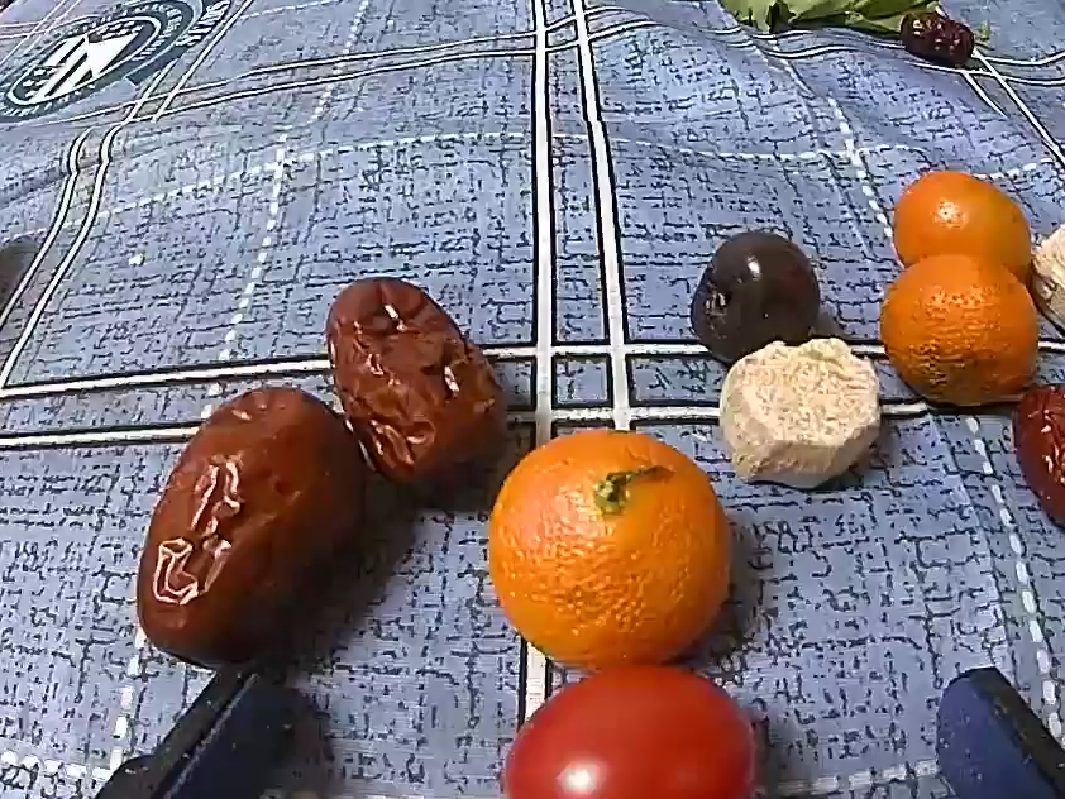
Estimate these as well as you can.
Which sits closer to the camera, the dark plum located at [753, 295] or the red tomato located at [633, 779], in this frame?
the red tomato

